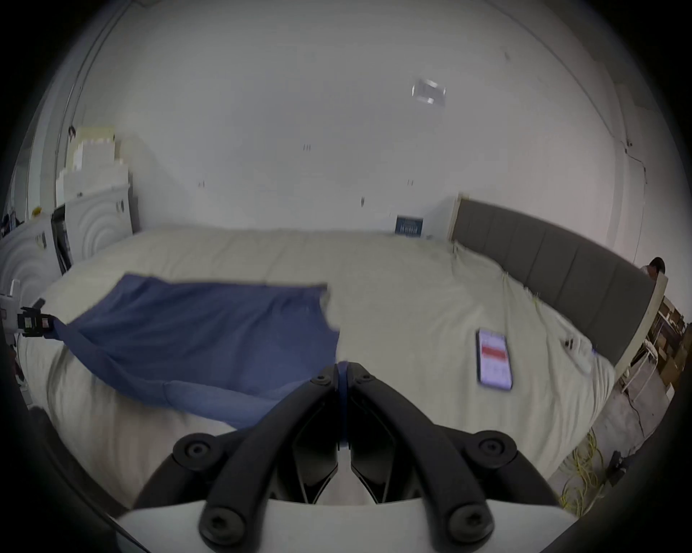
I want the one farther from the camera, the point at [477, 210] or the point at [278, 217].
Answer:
The point at [278, 217]
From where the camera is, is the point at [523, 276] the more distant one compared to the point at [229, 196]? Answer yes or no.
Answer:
No
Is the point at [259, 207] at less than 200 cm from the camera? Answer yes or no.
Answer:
Yes
